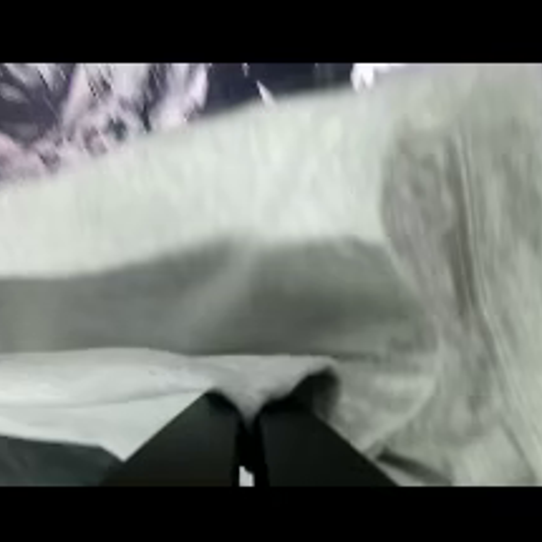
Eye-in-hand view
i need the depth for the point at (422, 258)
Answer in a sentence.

The depth of the point at (422, 258) is 9.6 in.

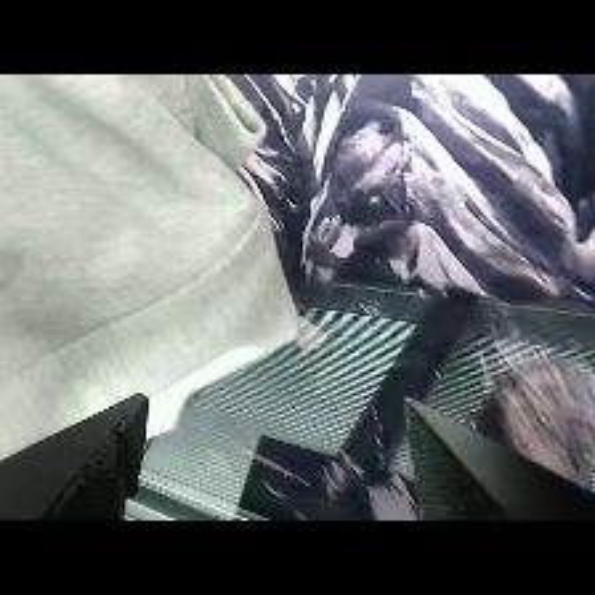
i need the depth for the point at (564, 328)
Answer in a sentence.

The depth of the point at (564, 328) is 7.3 in.

